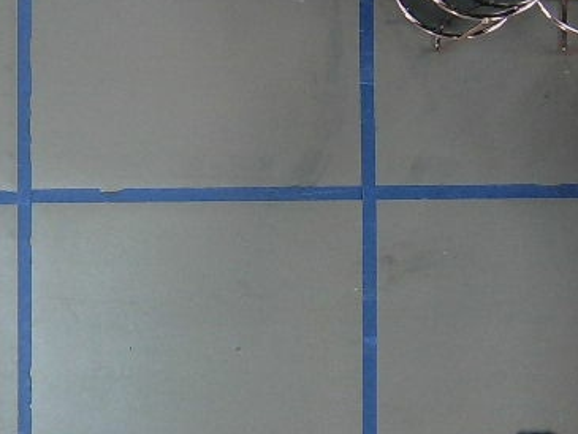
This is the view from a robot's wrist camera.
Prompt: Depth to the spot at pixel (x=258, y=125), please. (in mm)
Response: Roughly 517 millimeters from the viewpoint.

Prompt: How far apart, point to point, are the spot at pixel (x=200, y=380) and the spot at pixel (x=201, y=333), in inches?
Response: About 1.3 inches apart.

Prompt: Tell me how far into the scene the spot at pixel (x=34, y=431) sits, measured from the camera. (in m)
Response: I'd estimate 0.524 meters.

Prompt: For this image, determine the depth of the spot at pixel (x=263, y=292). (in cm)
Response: The depth is 52.3 centimeters.

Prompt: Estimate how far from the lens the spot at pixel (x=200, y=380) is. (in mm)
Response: About 525 millimeters from the camera.

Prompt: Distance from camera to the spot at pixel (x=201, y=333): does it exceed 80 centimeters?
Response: No.

